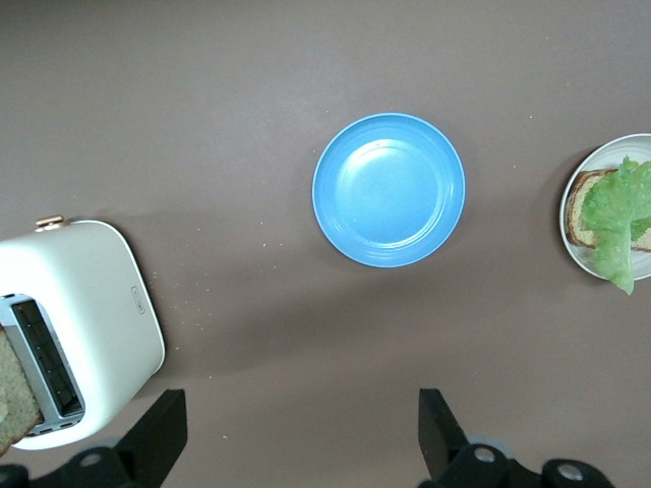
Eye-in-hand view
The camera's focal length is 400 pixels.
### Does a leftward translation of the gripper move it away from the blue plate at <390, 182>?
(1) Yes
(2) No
(1)

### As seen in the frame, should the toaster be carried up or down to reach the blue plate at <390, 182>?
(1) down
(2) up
(2)

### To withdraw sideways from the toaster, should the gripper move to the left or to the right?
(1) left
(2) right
(2)

